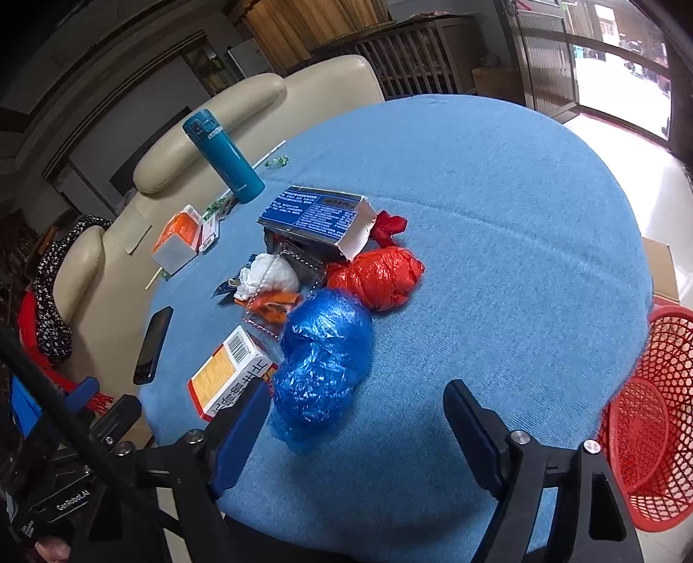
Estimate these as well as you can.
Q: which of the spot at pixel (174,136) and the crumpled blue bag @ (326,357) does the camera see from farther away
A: The spot at pixel (174,136).
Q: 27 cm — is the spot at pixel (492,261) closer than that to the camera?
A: Yes.
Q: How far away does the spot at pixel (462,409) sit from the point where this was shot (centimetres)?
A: 9 cm.
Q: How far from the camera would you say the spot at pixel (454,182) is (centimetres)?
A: 30 cm.
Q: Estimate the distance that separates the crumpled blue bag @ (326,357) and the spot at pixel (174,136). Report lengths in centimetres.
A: 76 cm.
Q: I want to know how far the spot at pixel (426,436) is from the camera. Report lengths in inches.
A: 6 in.
